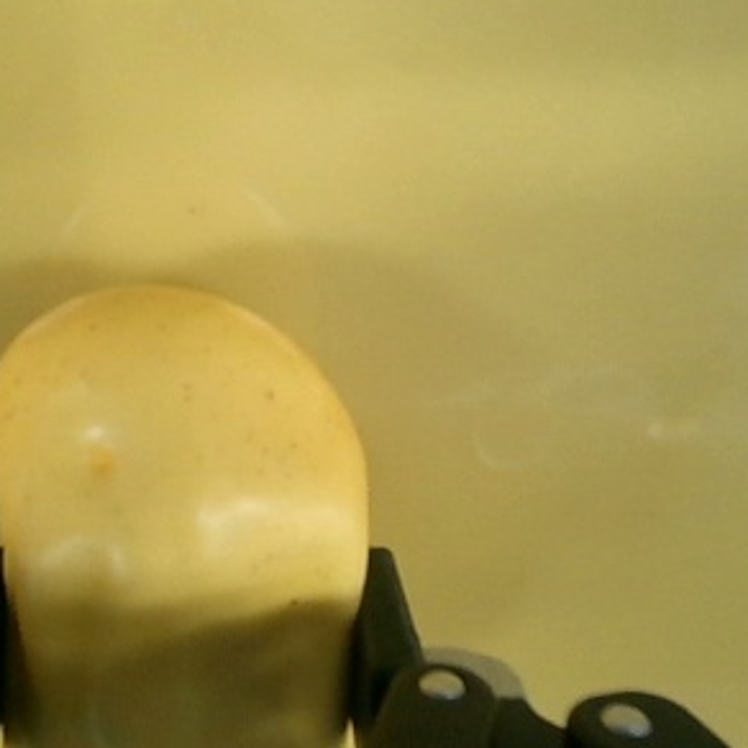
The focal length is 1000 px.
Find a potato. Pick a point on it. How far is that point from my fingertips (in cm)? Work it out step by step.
Where the fingertips would meet: pixel (181, 642), depth ≈ 16.4 cm
Potato: pixel (172, 516), depth ≈ 12.1 cm
Ahead = object depth − fingertip depth = 12.1 − 16.4 = -4.3 cm
Right of the fingertips ≈ 0.2 cm
Down from the fingertips ≈ -3.2 cm
Distance = √(ahead² + right² + down²) = √((-4.3)² + 0.2² + (-3.2)²) = 5.4 cm
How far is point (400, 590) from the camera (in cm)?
14.3
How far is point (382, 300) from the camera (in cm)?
17.4
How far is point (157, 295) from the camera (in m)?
0.143
